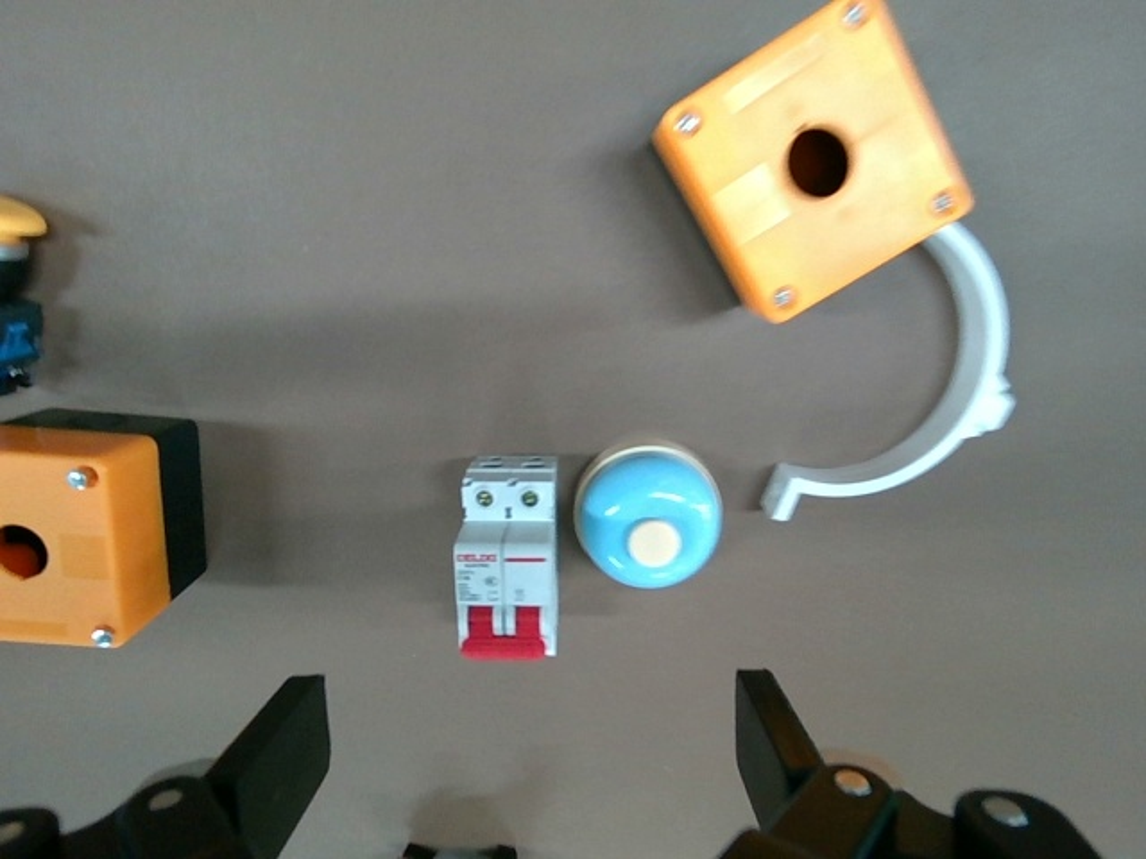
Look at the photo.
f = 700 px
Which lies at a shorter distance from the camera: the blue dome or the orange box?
the orange box

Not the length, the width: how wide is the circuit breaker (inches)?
Probably around 1.5 inches.

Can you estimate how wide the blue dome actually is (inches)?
The blue dome: about 2.4 inches.

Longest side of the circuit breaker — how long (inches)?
It comes to about 3.2 inches.

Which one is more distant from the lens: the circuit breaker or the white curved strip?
The white curved strip lies farther out.

